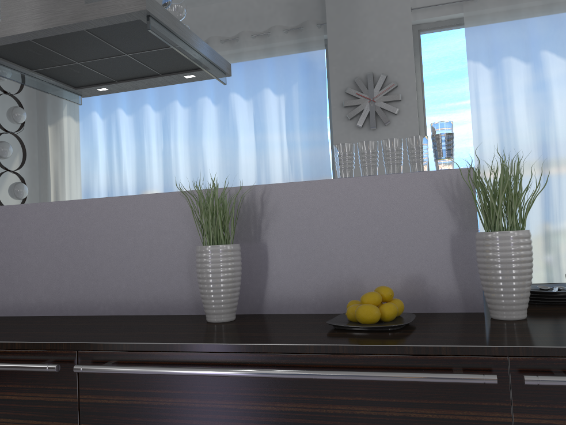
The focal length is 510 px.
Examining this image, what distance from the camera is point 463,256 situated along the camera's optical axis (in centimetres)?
159

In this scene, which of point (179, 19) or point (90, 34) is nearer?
point (90, 34)

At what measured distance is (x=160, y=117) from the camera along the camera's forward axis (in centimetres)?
516

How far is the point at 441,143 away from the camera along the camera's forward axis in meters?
1.63

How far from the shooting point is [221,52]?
502cm

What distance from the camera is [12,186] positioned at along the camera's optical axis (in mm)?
4442

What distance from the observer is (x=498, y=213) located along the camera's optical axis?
55.6 inches

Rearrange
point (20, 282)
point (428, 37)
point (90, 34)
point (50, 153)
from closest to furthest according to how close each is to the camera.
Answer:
point (20, 282) → point (90, 34) → point (428, 37) → point (50, 153)

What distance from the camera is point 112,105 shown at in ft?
17.6

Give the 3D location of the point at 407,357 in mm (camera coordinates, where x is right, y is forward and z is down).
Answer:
(285, 1168, 330)

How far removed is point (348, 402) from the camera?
1.20 meters

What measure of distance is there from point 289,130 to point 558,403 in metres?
3.93

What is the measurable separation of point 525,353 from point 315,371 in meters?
0.46

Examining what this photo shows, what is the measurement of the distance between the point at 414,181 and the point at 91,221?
47.5 inches

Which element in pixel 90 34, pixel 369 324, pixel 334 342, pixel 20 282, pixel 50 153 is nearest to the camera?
pixel 334 342

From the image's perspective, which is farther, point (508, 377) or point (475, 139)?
point (475, 139)

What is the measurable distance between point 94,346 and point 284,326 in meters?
0.53

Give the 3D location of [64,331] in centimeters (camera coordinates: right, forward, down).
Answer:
(-69, 161, 37)

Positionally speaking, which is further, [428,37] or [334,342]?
[428,37]

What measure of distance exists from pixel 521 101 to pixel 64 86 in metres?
3.53

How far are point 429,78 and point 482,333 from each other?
3.85 m

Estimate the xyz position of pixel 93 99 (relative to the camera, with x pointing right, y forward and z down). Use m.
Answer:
(-2.03, 5.45, -1.21)

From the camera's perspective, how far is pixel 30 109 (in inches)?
221
